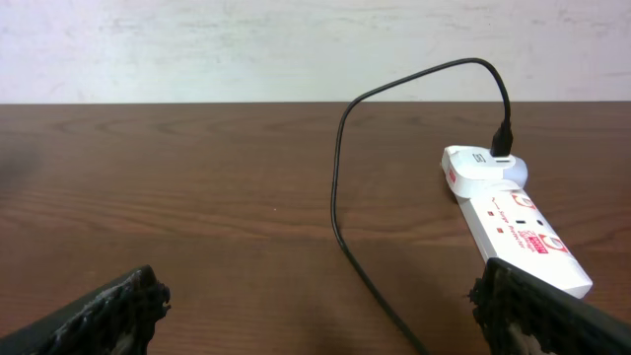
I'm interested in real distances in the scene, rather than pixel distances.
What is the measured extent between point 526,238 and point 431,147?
0.20m

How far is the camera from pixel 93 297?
7.5cm

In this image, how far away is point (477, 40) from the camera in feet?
1.72

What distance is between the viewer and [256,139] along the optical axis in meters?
0.49

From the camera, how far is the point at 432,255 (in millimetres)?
292

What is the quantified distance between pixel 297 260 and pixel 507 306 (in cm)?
23.2

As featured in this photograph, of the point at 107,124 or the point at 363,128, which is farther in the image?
the point at 107,124

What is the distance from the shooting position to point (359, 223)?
0.33m

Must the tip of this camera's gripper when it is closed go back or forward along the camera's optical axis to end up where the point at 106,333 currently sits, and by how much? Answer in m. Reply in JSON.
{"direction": "back", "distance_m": 0.021}

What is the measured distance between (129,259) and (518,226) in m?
0.36

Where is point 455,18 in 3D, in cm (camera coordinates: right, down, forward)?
(22.8, -25.2, 50.7)

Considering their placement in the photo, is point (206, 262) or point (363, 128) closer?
point (206, 262)

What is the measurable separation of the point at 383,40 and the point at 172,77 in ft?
1.28

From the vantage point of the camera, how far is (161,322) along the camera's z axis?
9.91 inches

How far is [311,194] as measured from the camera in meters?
0.38

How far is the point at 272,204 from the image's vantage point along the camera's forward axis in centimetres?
36.4

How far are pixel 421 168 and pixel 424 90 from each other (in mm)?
236

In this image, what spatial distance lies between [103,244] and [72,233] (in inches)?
1.91

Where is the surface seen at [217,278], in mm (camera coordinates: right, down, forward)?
(-85, 91, 284)

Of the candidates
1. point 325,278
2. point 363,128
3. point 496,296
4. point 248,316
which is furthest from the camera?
point 363,128

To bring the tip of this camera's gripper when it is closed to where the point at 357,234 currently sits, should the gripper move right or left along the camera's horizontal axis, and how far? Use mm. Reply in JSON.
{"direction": "right", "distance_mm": 45}

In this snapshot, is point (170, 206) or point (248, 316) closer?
point (248, 316)

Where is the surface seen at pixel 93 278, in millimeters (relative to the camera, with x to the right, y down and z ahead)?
(-202, 95, 292)

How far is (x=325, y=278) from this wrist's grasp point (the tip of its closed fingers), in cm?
19.2

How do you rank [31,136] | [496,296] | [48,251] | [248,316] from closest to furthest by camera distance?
[496,296] → [248,316] → [48,251] → [31,136]

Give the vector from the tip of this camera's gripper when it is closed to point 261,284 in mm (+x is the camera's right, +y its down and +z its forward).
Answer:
(-44, 59, 181)

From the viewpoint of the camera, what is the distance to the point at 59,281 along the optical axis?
0.955 ft
